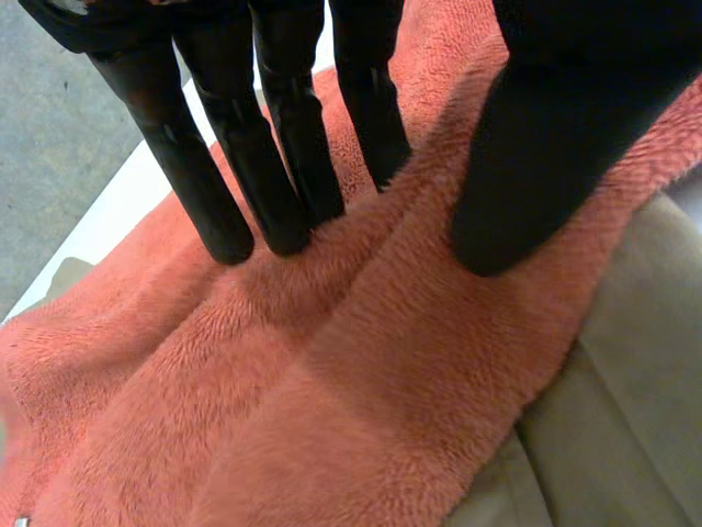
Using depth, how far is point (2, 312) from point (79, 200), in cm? 16.7 cm.
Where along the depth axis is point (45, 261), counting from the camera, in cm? 54.4 cm.
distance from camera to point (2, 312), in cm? 53.2 cm.
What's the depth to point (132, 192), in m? 0.474 m.
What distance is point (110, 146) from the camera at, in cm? 55.2 cm.
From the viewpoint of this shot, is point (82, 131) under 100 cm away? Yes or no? Yes.
